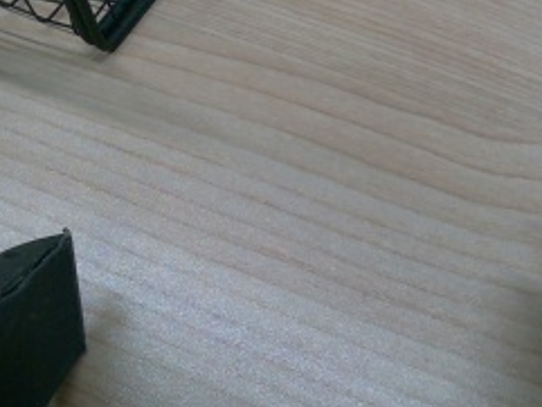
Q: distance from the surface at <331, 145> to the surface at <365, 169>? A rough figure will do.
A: 1 centimeter.
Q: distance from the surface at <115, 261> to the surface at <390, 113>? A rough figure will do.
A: 7 centimeters.
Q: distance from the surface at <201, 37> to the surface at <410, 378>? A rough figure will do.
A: 10 centimeters.
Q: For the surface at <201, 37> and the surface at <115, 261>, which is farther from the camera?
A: The surface at <201, 37>.
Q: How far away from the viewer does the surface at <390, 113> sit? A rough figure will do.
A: 12 centimeters.
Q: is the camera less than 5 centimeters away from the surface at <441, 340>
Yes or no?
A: No.
